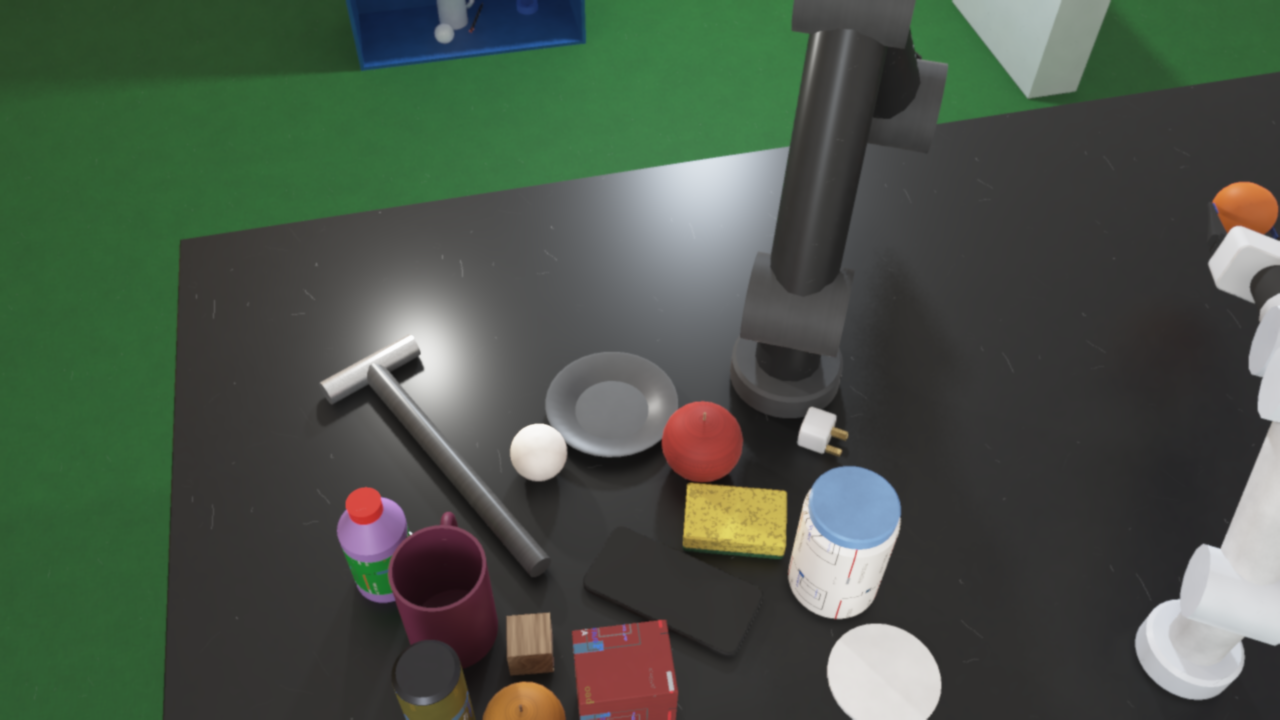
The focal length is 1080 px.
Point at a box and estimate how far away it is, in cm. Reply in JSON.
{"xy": [625, 672], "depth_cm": 84.8}
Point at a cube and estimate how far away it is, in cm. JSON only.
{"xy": [529, 644], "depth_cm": 94.8}
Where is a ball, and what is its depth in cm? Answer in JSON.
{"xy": [538, 452], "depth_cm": 106.4}
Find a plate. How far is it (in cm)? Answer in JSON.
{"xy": [611, 404], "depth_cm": 116.4}
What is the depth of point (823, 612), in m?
1.000
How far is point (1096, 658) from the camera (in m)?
0.987
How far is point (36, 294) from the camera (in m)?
2.114
